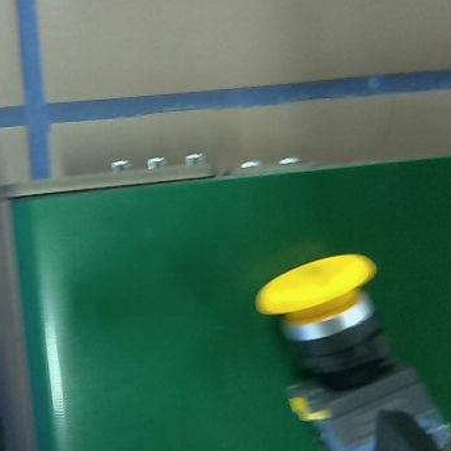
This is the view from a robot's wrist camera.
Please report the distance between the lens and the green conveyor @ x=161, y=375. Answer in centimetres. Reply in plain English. The distance from the camera to the green conveyor @ x=161, y=375 is 22.0 centimetres.
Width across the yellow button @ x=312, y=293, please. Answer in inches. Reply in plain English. Edge to edge, the yellow button @ x=312, y=293 spans 0.8 inches.
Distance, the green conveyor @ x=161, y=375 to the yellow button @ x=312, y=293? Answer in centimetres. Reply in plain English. From the green conveyor @ x=161, y=375 to the yellow button @ x=312, y=293 it is 6.1 centimetres.
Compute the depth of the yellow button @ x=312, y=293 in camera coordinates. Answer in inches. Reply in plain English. From the lens, the yellow button @ x=312, y=293 is about 8.5 inches away.
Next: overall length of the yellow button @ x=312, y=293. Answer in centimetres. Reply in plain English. The maximum extent of the yellow button @ x=312, y=293 is roughly 4.4 centimetres.
